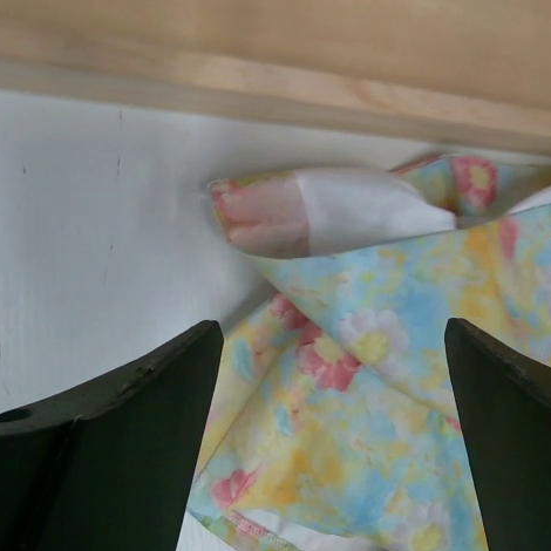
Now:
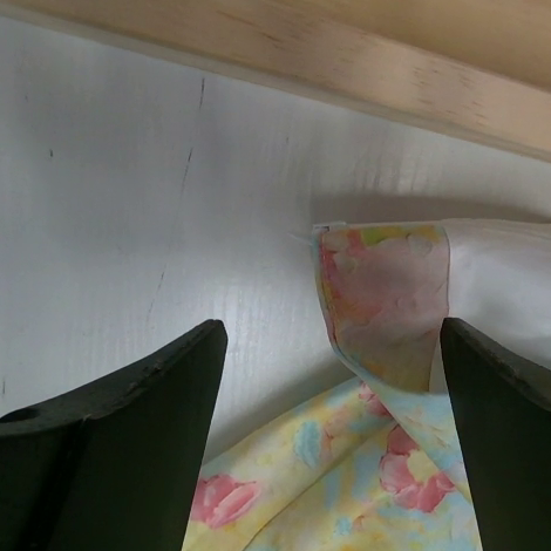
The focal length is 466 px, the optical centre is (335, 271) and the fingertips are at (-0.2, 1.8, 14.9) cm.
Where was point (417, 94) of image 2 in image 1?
[244, 81]
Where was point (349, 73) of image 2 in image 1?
[201, 74]
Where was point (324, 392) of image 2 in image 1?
[245, 317]
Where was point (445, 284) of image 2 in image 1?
[301, 202]
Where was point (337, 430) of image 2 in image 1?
[263, 347]
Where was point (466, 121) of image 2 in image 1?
[279, 94]
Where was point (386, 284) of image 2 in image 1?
[260, 207]
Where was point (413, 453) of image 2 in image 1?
[318, 340]
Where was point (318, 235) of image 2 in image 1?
[209, 187]
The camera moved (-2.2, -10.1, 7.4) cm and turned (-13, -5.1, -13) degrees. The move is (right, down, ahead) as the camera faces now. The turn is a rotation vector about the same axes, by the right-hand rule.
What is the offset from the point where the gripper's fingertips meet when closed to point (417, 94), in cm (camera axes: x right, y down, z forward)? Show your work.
In image 1: (244, 81)
Lens distortion: small
With the camera's turn undone = (244, 81) rotated by (13, 5.1, 13) degrees = (340, -68)
Shift in y = -68 - 94 = -162 px
Pixels from centre = -68 - 271 = -339 px
Depth = (focal length * move down - pixels from centre * move ahead) / shift = (466 * (-10.1) - (-339) * 7.4) / (-162) = (-4706.6 - (-2508.6)) / (-162) = -2198 / (-162) = 13.6 cm
Right of the camera = (x - centre x) * depth / focal length = (417 - 335) * 13.6 / 466 = 2.4 cm
Down from the camera = (y - centre y) * depth / focal length = (94 - 271) * 13.6 / 466 = -5.2 cm
Offset = (right, down, depth) - fingertips = (2.4, -5.2, 13.6) - (-0.2, 1.8, 14.9) = (2.6, -7.0, -1.3) cm
Between the fingers? no
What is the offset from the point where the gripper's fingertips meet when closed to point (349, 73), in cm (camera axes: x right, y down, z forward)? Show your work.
In image 1: (201, 74)
Lens distortion: small
With the camera's turn undone = (201, 74) rotated by (13, 5.1, 13) degrees = (295, -85)
Shift in y = -85 - 73 = -158 px
Pixels from centre = -85 - 271 = -356 px
Depth = (focal length * move down - pixels from centre * move ahead) / shift = (466 * (-10.1) - (-356) * 7.4) / (-158) = (-4706.6 - (-2634.4)) / (-158) = -2072.2 / (-158) = 13.1 cm
Right of the camera = (x - centre x) * depth / focal length = (349 - 335) * 13.1 / 466 = 0.4 cm
Down from the camera = (y - centre y) * depth / focal length = (73 - 271) * 13.1 / 466 = -5.6 cm
Offset = (right, down, depth) - fingertips = (0.4, -5.6, 13.1) - (-0.2, 1.8, 14.9) = (0.6, -7.4, -1.8) cm
Between the fingers? no
